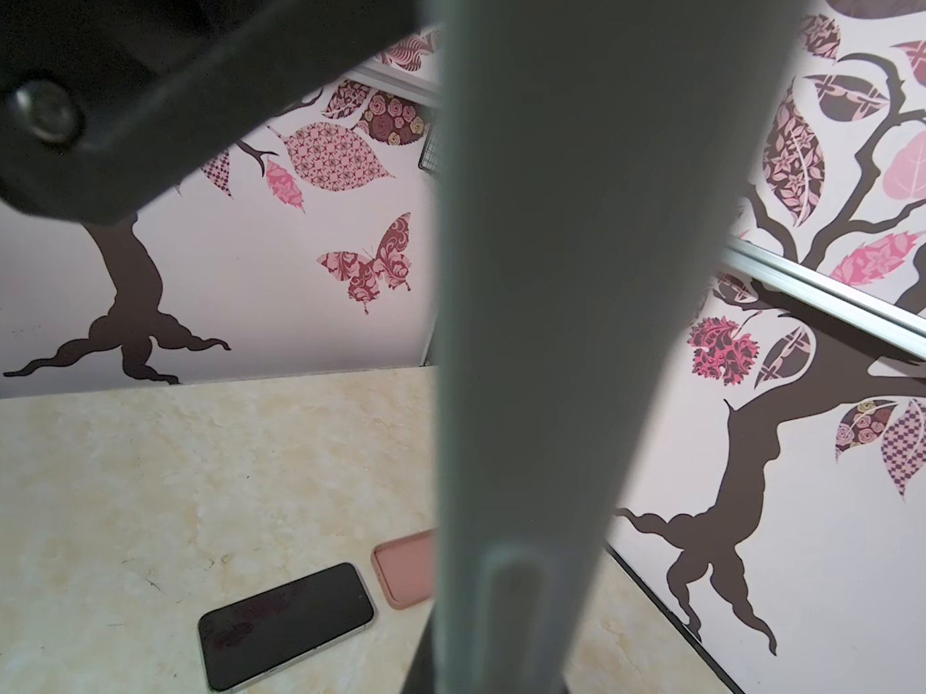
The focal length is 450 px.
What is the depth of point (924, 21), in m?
0.417
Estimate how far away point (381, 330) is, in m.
0.887
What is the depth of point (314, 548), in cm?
50.2
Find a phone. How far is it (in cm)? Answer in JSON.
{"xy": [260, 634], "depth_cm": 40.6}
